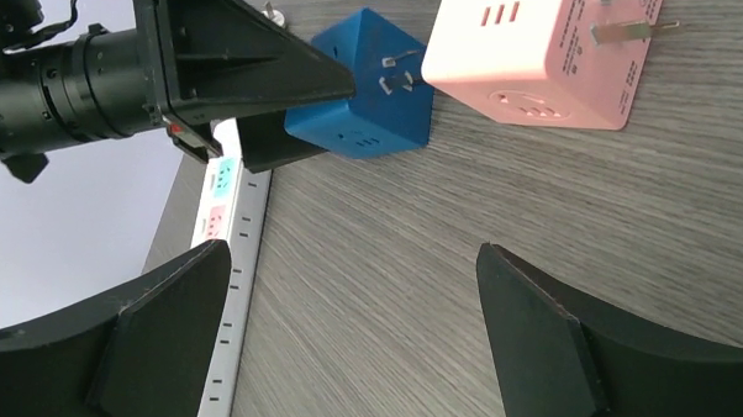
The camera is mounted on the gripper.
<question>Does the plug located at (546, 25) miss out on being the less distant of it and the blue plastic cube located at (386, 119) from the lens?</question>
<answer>No</answer>
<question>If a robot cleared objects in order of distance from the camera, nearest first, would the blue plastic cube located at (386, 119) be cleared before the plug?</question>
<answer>No</answer>
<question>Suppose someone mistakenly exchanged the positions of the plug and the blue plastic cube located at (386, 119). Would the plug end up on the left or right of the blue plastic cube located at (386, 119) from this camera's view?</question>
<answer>Left</answer>
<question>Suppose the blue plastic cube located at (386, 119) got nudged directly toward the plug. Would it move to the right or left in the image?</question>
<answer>Right</answer>
